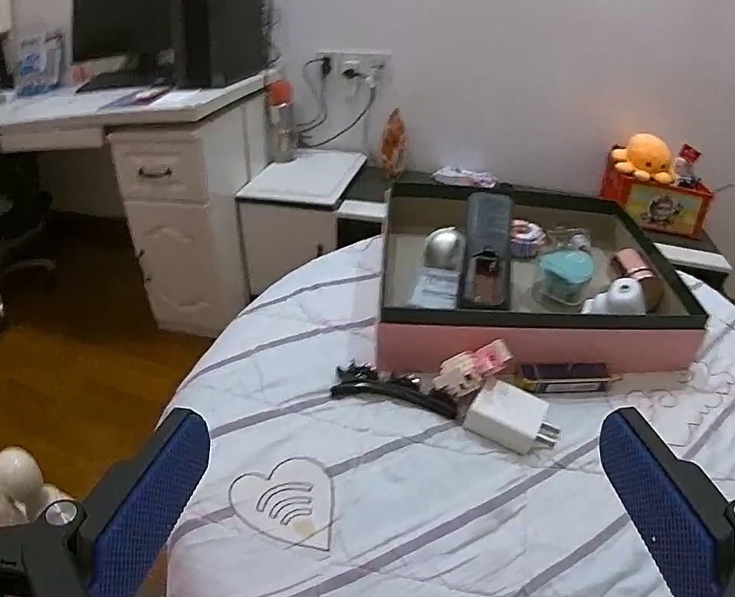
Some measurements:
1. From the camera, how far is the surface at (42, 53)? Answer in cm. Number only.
151.9
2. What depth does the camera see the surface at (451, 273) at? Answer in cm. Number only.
41.3
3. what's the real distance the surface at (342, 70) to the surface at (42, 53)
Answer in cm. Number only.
142.5
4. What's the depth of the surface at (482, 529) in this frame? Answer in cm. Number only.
25.1
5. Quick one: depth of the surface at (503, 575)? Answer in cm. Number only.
22.5
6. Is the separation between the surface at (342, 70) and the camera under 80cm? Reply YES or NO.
NO
